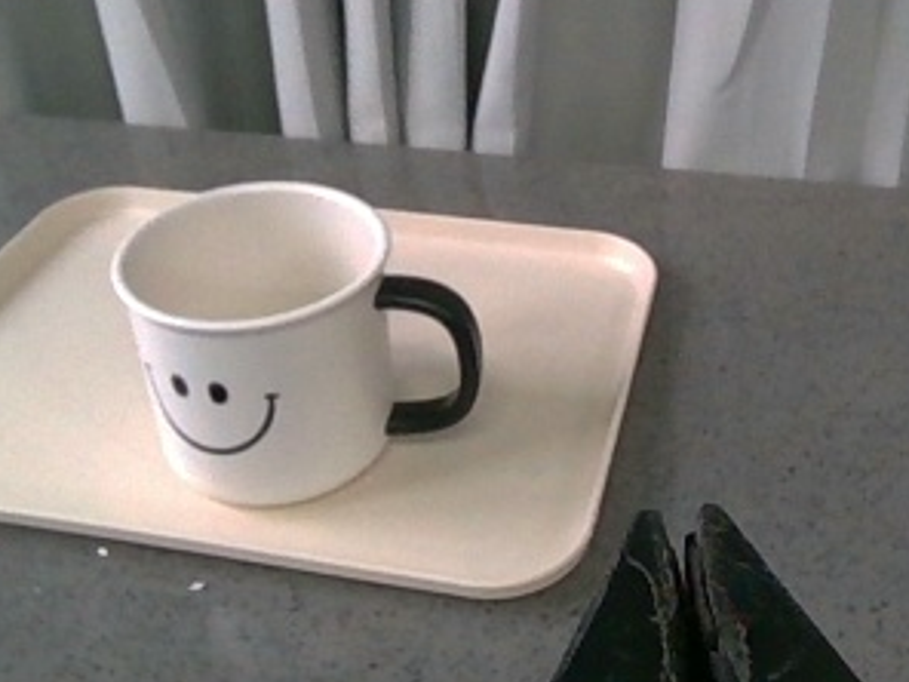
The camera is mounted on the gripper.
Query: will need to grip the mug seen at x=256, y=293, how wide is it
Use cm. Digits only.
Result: 10.8
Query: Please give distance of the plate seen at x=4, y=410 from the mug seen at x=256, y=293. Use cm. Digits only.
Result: 12.3
